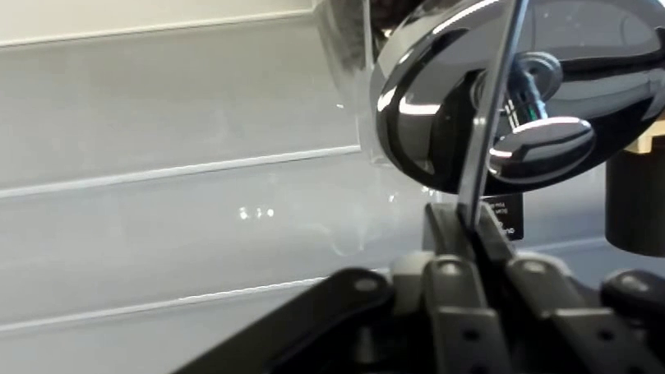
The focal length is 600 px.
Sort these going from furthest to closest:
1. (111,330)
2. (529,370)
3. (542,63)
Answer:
(111,330) → (542,63) → (529,370)

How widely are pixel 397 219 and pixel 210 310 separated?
0.165 m

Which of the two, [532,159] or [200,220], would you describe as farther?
[200,220]

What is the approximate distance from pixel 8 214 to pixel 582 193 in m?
0.440

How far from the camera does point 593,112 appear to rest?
25.9 cm

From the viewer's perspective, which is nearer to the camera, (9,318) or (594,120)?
(594,120)

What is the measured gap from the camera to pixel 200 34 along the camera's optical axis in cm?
42.4

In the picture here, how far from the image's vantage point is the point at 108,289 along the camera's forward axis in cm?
46.6

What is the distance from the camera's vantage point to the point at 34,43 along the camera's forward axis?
414 mm

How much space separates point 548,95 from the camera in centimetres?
26.1

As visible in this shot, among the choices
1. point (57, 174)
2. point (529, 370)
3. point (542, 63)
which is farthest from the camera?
point (57, 174)

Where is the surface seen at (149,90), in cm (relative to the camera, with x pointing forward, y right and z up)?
(43.1, -13.0, 6.8)

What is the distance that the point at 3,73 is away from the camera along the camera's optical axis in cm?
41.8

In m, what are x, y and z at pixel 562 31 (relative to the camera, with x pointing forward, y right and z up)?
(0.224, 0.086, 0.058)

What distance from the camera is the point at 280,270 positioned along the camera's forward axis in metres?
0.476

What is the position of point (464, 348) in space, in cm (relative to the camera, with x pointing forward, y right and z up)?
(9.4, 2.1, -2.5)

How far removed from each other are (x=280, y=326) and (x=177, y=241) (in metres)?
0.371

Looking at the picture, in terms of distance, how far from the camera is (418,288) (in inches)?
5.01

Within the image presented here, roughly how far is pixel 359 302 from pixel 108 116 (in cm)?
36.5

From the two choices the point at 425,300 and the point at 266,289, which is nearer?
the point at 425,300

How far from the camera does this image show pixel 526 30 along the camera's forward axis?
22.3 centimetres

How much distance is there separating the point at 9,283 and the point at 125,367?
108mm

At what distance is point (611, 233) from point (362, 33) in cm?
25.7
